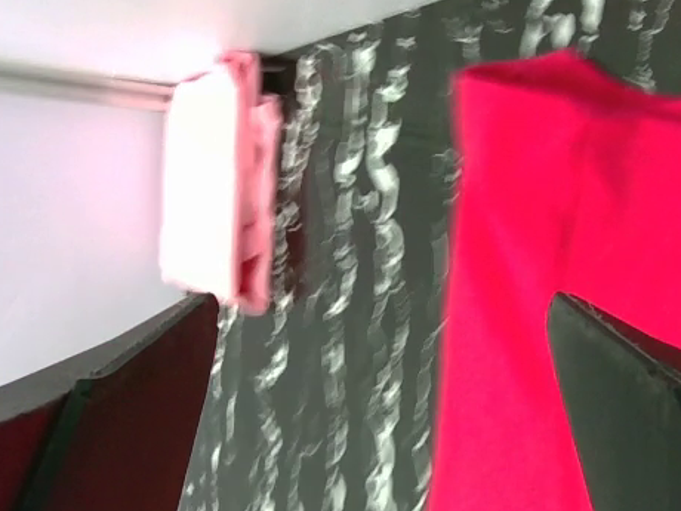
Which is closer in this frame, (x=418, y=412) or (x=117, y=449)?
(x=117, y=449)

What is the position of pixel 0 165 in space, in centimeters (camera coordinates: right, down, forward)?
(-35.8, -9.6, 63.6)

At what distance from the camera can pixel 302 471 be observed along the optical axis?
475 millimetres

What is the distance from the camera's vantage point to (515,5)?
0.284 meters

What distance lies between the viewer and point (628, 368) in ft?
0.320

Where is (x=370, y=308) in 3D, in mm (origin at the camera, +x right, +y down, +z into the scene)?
(21, 36, 394)

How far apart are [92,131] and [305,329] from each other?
0.386 metres

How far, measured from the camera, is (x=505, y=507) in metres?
0.292

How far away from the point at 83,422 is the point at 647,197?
21.4cm

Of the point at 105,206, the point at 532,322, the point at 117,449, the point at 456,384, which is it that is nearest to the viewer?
the point at 117,449

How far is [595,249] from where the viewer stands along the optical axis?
24.1 centimetres

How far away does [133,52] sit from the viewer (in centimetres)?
52.2

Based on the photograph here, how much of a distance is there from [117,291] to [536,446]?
0.573 meters

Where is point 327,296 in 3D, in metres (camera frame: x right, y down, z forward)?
(-0.009, 0.031, 0.441)

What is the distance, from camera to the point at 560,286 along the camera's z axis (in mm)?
259

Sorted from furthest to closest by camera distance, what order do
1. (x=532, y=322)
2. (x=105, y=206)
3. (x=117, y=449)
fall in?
1. (x=105, y=206)
2. (x=532, y=322)
3. (x=117, y=449)

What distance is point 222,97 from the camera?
20.56 inches

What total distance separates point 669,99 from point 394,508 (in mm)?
289

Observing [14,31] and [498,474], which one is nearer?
[498,474]

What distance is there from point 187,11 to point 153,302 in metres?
0.435

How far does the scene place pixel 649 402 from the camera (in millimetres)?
90

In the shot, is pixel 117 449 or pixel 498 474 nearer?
pixel 117 449

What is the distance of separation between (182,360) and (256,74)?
16.23 inches
